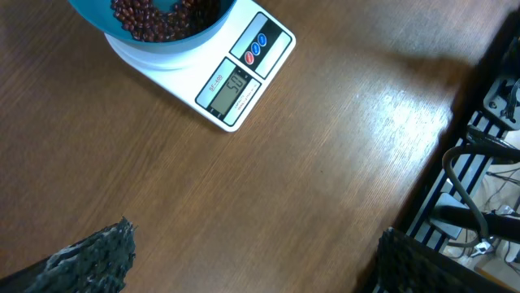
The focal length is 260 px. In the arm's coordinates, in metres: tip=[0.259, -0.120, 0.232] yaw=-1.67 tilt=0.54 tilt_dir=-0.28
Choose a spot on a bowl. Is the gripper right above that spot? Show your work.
Bowl: pixel (103, 16)
Going straight down, the gripper lands at: (239, 187)
Offset right in the image ≈ -0.140 m
Offset up in the image ≈ 0.174 m
Image right, in the arm's axes = (cos(yaw), sin(yaw)) = (cos(-1.67), sin(-1.67)) = (-0.099, -0.995)
Image up, in the arm's axes = (-sin(yaw), cos(yaw)) = (0.995, -0.099)
Move = offset right · image right + offset up · image up = -0.140 · (-0.099, -0.995) + 0.174 · (0.995, -0.099) = (0.187, 0.122) m
Goal = tip + move = (0.259, -0.120) + (0.187, 0.122) = (0.446, 0.002) m
Distance to move = √(0.187² + 0.122²) = 0.223 m
Lined up (within 0.02 m)? 0.223 ≥ 0.02, so no
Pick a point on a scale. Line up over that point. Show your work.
Scale: pixel (217, 76)
Going straight down, the gripper lands at: (239, 187)
Offset right in the image ≈ -0.029 m
Offset up in the image ≈ 0.135 m
Image right, in the arm's axes = (cos(yaw), sin(yaw)) = (cos(-1.67), sin(-1.67)) = (-0.099, -0.995)
Image up, in the arm's axes = (-sin(yaw), cos(yaw)) = (0.995, -0.099)
Move = offset right · image right + offset up · image up = -0.029 · (-0.099, -0.995) + 0.135 · (0.995, -0.099) = (0.137, 0.015) m
Goal = tip + move = (0.259, -0.120) + (0.137, 0.015) = (0.396, -0.105) m
Distance to move = √(0.137² + 0.015²) = 0.138 m
Lined up to begin with (within 0.02 m)? 0.138 ≥ 0.02, so no
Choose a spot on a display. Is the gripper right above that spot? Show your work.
Display: pixel (231, 89)
Going straight down, the gripper lands at: (239, 187)
Offset right in the image ≈ -0.012 m
Offset up in the image ≈ 0.120 m
Image right, in the arm's axes = (cos(yaw), sin(yaw)) = (cos(-1.67), sin(-1.67)) = (-0.099, -0.995)
Image up, in the arm's axes = (-sin(yaw), cos(yaw)) = (0.995, -0.099)
Move = offset right · image right + offset up · image up = -0.012 · (-0.099, -0.995) + 0.120 · (0.995, -0.099) = (0.121, 0.000) m
Goal = tip + move = (0.259, -0.120) + (0.121, 0.000) = (0.380, -0.120) m
Distance to move = √(0.121² + 0.000²) = 0.121 m
Lined up (within 0.02 m)? 0.121 ≥ 0.02, so no
